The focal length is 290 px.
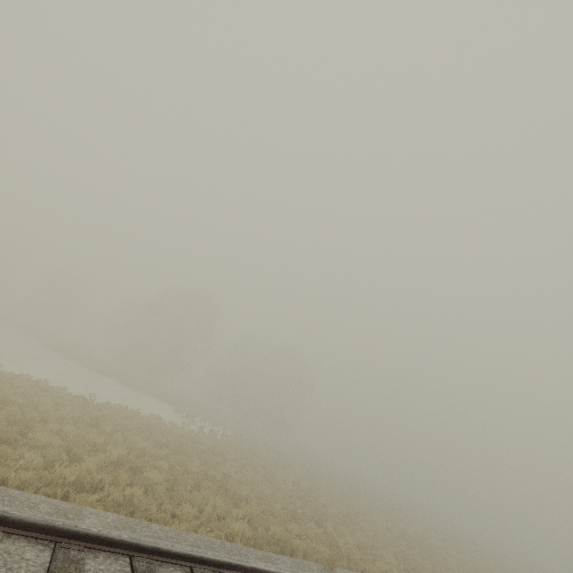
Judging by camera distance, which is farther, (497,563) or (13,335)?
(13,335)

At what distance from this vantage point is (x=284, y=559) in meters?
8.11

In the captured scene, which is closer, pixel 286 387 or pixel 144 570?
pixel 144 570

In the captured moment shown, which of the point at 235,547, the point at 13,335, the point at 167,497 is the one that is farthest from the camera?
the point at 13,335

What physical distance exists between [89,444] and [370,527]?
1563 centimetres

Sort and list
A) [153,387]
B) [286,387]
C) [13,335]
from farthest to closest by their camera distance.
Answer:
[286,387] → [153,387] → [13,335]

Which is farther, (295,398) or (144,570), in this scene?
(295,398)

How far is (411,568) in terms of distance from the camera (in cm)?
1262

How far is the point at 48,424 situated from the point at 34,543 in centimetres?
717

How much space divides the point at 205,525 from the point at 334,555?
399 cm

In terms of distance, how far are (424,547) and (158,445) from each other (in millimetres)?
18964

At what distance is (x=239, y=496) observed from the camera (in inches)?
460

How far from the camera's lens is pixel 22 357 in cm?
2461

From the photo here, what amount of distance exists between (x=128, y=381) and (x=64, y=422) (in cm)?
2665

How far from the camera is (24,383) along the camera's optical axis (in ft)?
42.0

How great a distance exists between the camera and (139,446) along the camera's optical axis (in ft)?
39.2

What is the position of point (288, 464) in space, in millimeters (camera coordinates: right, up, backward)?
(212, -16865, -27188)

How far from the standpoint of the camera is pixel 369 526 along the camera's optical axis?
16391 millimetres

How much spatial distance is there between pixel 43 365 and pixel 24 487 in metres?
24.3

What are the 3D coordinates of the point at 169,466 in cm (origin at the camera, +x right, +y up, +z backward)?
(-490, -756, -1201)
